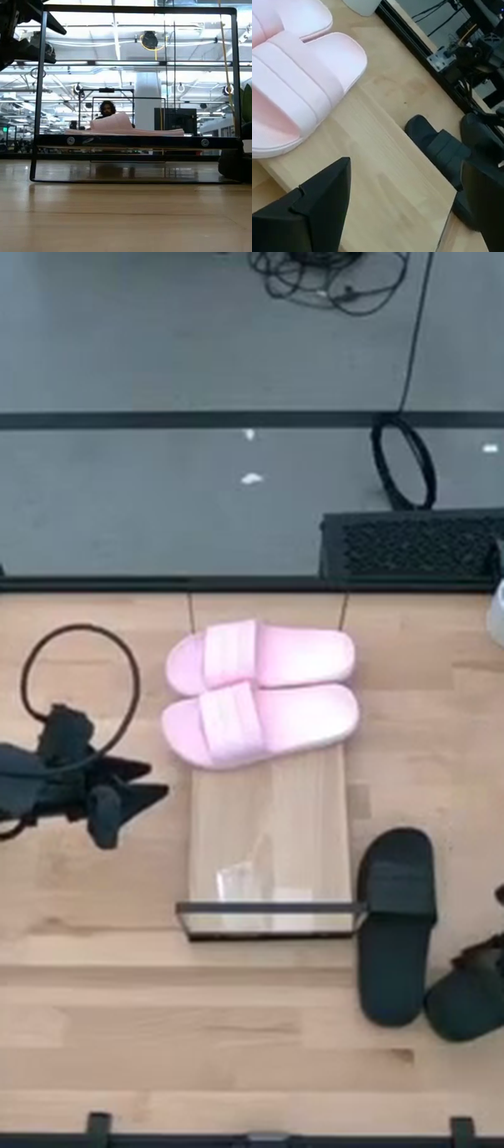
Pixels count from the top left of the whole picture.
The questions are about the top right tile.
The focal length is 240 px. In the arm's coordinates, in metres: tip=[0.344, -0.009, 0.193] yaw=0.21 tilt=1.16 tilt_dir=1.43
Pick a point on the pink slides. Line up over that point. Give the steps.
Pink slides: pixel (260, 71)
Where the gripper would land: (272, 243)
Error right in the image ≈ -0.075 m
Error up in the image ≈ 0.118 m
Image right, in the arm's axes = (cos(yaw), sin(yaw)) = (cos(0.21), sin(0.21)) = (0.978, 0.208)
Image up, in the arm's axes = (-sin(yaw), cos(yaw)) = (-0.208, 0.978)
Move = error right × image right + error up × image up = -0.075 × (0.978, 0.208) + 0.118 × (-0.208, 0.978) = (-0.098, 0.100) m
New position = tip + move = (0.344, -0.009) + (-0.098, 0.100) = (0.246, 0.091) m
Length of the move = √((-0.098)² + 0.100²) = 0.140 m
Lined up already (within 0.02 m)? 0.140 ≥ 0.02, so no
